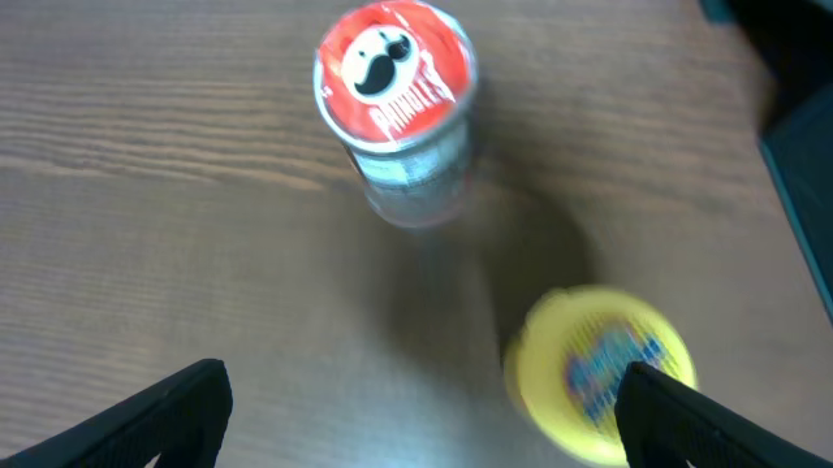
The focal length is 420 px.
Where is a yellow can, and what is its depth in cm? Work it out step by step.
Pixel: (594, 330)
Opposite edges: (540, 427), (651, 307)
Size in pixels = √((651 − 540)² + (427 − 307)²) = 163 px
Physical size ≈ 5.6 cm
Distance = focal length × physical size ÷ size in pixels = 420 × 5.6 ÷ 163 = 14.4 cm
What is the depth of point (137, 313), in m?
0.25
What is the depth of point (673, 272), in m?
0.23
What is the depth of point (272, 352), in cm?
23.7
